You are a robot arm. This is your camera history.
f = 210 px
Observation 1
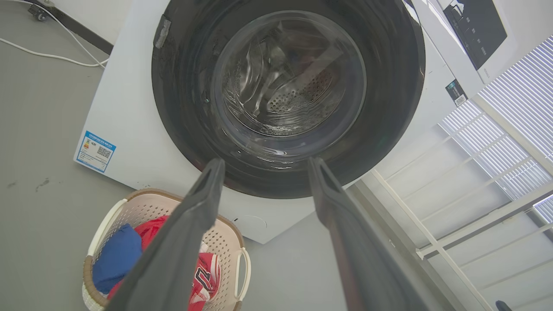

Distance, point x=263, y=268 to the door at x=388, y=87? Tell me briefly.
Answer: I'd say 655 mm.
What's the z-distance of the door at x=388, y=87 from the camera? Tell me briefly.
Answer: Around 382 mm.
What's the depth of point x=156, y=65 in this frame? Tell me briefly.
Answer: I'd say 352 mm.
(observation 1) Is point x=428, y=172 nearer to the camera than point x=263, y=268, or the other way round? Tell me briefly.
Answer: Point x=263, y=268, by the look of it.
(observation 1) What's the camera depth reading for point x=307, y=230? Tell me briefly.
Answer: 1011 mm.
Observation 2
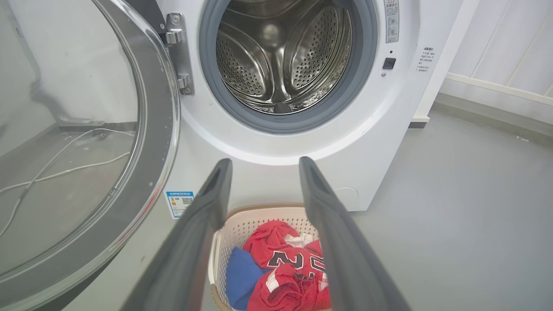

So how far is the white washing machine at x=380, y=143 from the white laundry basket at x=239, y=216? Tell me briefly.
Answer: It comes to 387 mm.
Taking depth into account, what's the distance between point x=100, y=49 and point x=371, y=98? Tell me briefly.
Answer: Approximately 472 mm.
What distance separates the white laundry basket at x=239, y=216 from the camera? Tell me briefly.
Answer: Looks like 512 mm.
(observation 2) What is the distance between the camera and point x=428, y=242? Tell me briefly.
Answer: Roughly 627 mm.
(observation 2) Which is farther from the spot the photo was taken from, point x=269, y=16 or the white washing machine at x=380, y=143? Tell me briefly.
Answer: I think point x=269, y=16.
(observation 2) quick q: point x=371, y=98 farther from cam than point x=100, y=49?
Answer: yes
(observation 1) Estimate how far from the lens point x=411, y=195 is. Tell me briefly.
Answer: About 1723 mm from the camera.
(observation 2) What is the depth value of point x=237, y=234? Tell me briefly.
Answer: Estimated at 539 mm.
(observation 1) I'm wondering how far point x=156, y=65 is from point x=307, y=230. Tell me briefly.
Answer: roughly 915 mm
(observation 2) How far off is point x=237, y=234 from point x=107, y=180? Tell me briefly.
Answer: Best guess: 342 mm.
